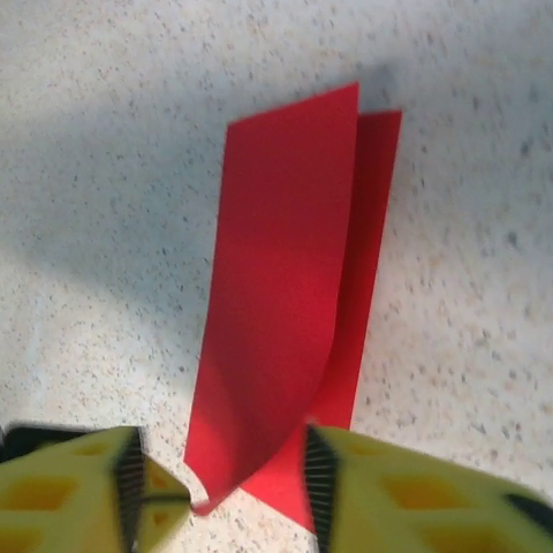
[request] length the red paper @ (294,275) please
Use metres.
[reply] 0.198
[request] Please tell me the depth of the red paper @ (294,275) as seen from the camera. Use metres.
[reply] 0.217
